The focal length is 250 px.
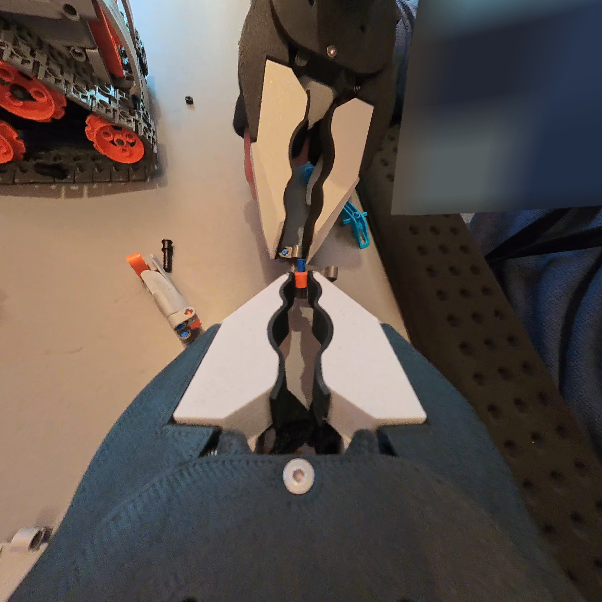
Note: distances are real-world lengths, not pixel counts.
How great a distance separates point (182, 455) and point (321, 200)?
0.473ft

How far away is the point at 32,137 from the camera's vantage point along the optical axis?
20.3 cm

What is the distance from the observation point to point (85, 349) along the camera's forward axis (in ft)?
0.495

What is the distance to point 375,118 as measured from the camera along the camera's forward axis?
0.154 metres

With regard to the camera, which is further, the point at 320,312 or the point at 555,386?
the point at 555,386

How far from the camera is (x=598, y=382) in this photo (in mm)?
182

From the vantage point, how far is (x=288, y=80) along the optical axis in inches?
5.35

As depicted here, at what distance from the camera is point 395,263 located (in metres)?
0.216

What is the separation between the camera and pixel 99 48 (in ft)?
0.561

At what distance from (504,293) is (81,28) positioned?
1.205 ft

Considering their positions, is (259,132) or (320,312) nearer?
(320,312)

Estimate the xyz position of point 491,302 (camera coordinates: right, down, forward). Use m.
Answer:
(0.159, 0.001, 0.211)

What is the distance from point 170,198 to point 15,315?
0.417ft

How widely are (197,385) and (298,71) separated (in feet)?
0.553

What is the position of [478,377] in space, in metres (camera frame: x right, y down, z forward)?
(0.126, 0.054, 0.179)

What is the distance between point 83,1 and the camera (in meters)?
0.139

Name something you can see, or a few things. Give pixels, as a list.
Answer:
- tracked model (75, 107)

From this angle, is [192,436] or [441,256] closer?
[192,436]
